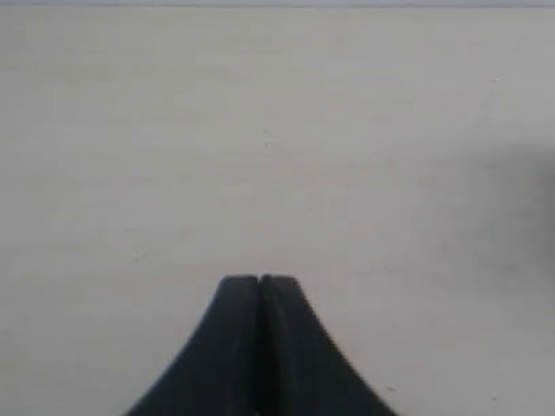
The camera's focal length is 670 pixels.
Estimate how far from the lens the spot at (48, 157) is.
43.8 cm
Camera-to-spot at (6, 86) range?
50.0 cm
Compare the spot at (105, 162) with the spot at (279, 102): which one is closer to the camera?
the spot at (105, 162)
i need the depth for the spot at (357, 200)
42.3 cm
